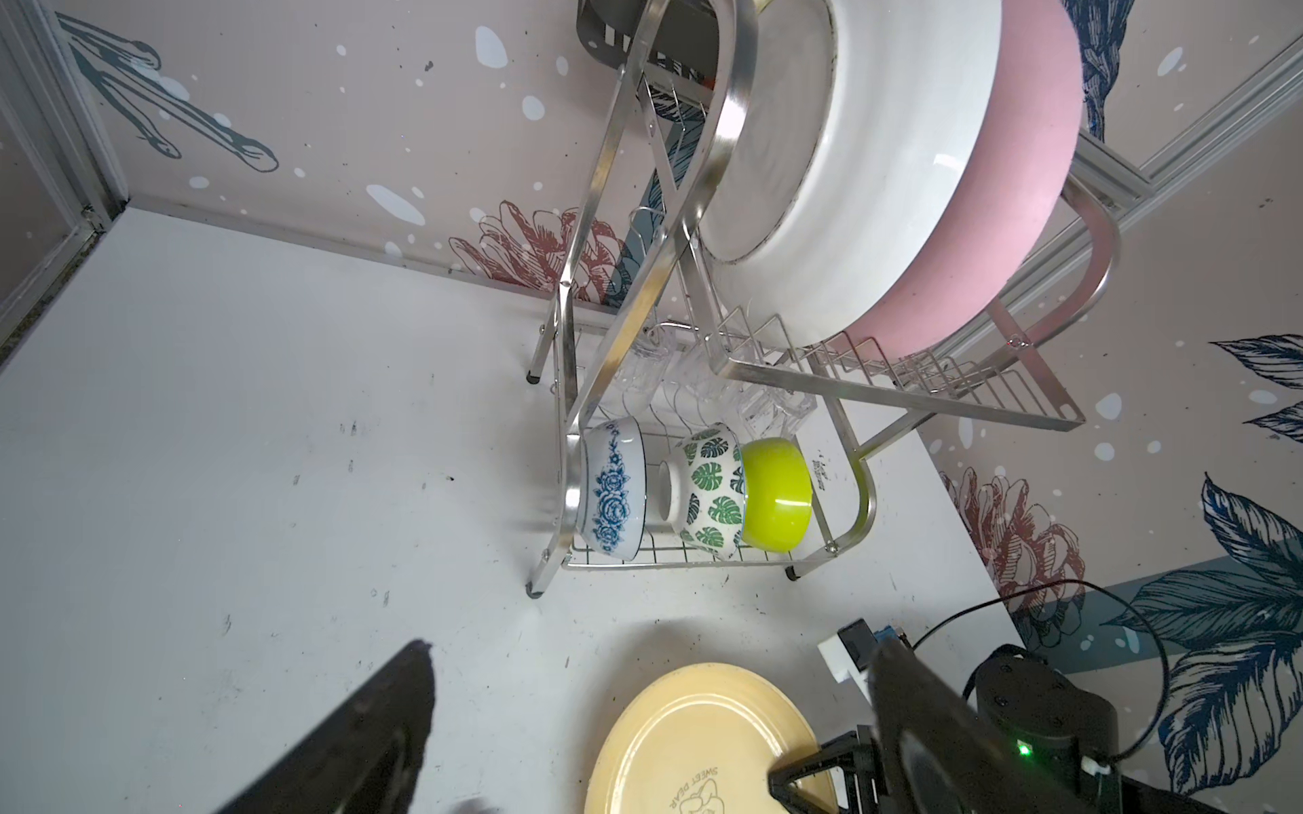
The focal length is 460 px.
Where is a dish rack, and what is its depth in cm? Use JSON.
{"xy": [925, 394], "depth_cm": 23.9}
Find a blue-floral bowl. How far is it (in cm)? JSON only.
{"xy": [613, 513], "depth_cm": 35.2}
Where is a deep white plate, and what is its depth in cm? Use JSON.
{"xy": [875, 74], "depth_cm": 17.9}
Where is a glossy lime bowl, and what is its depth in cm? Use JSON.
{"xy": [780, 493], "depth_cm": 42.8}
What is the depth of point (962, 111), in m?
0.168
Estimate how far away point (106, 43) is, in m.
0.395
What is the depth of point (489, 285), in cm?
61.9
